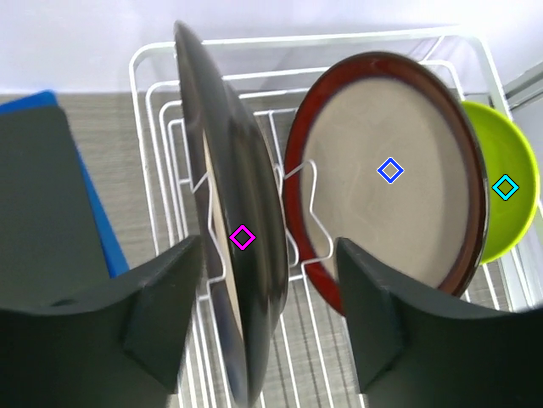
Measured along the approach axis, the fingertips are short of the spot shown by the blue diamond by 84 mm.
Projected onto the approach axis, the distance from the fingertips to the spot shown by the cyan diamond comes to 101 mm.
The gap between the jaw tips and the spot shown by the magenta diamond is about 33 mm.
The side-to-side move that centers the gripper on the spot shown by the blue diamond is 85 mm right.
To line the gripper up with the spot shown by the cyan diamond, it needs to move 192 mm right.
